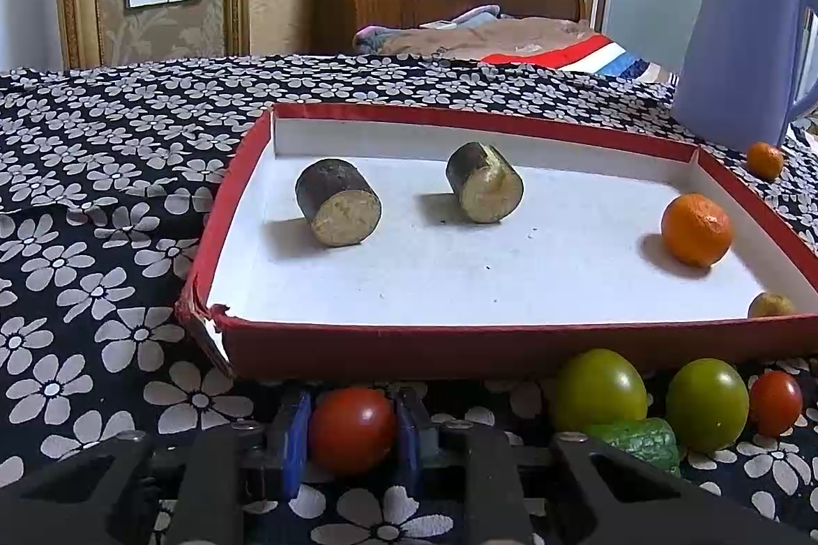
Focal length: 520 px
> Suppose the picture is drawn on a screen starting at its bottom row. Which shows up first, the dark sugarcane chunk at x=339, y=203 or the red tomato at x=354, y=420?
The red tomato
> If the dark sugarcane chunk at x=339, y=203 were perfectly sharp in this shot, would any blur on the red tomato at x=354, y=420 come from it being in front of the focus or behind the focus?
In front of the focus
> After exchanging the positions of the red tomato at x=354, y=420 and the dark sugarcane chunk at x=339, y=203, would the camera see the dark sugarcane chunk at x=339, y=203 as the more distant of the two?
No
